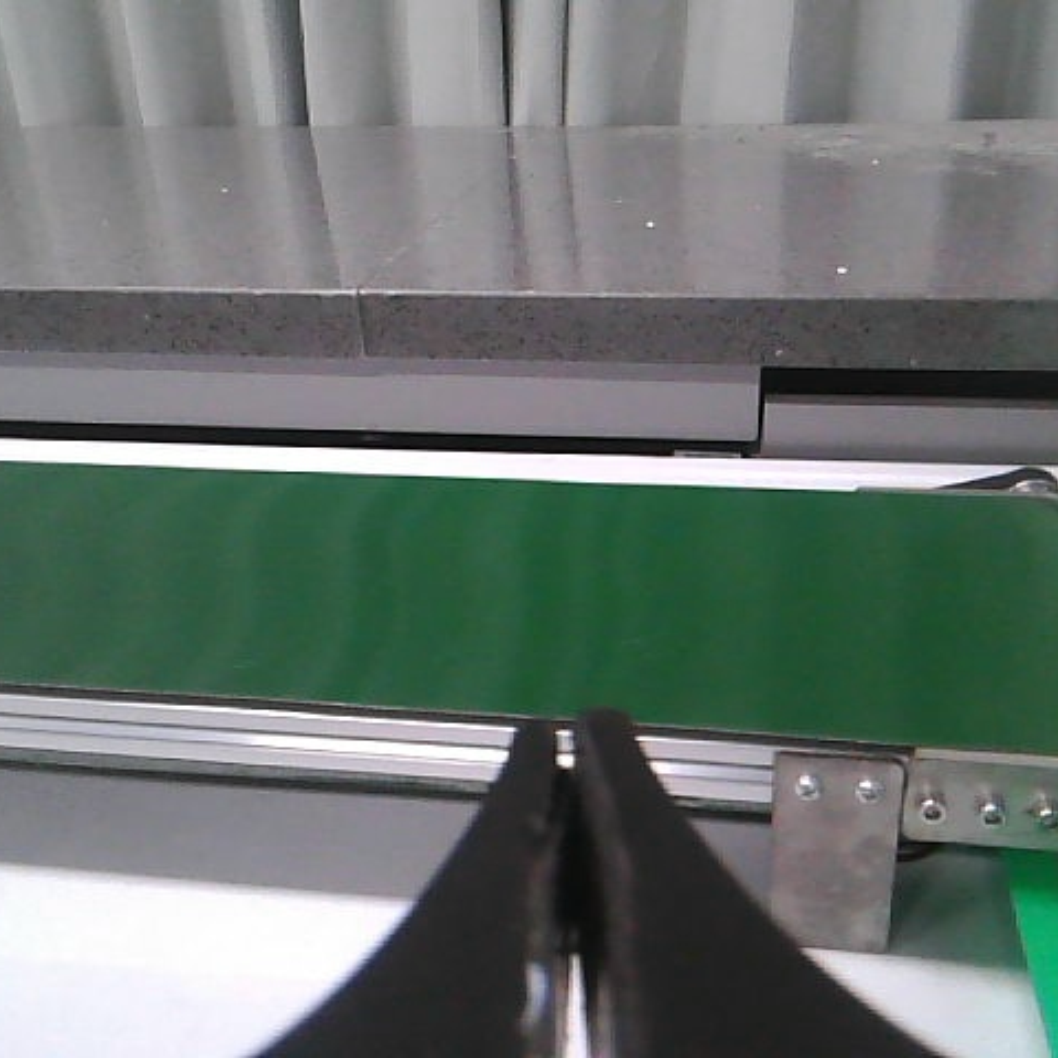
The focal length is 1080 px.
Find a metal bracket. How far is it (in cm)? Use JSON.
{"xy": [836, 849], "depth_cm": 29.9}
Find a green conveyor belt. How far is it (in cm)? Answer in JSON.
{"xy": [481, 585], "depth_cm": 36.7}
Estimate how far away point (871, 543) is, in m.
0.384
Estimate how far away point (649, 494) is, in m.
0.421
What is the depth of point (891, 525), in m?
0.395
